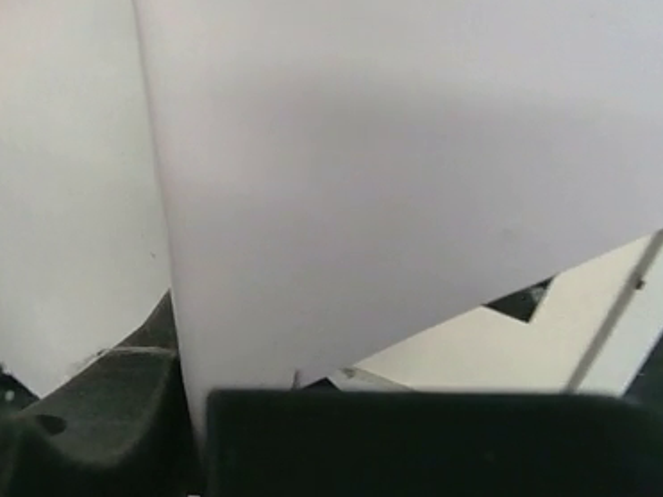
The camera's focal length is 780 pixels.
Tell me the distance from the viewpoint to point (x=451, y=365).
approx. 354 mm
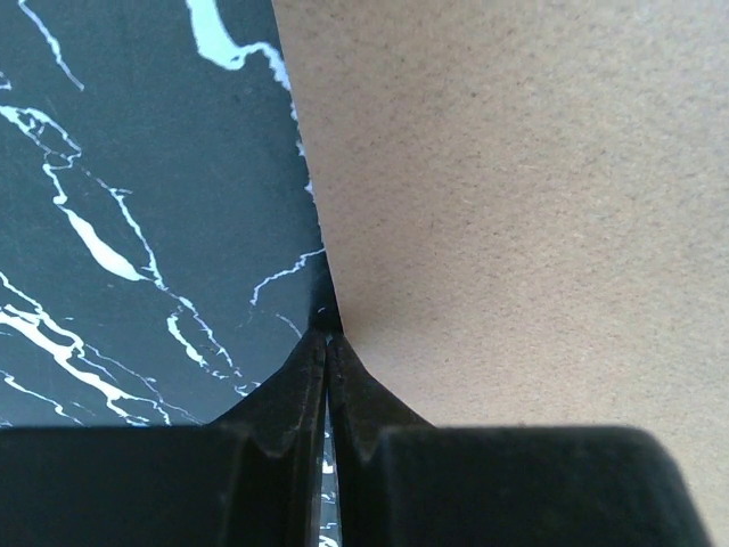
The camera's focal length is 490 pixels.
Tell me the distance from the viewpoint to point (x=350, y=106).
approx. 93 mm
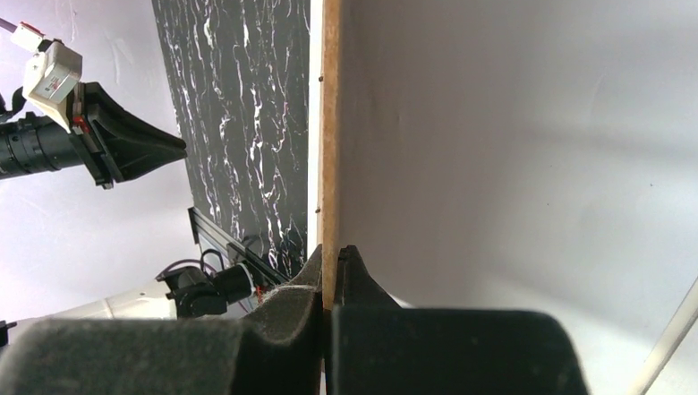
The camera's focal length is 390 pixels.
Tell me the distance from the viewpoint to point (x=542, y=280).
approx. 244 mm
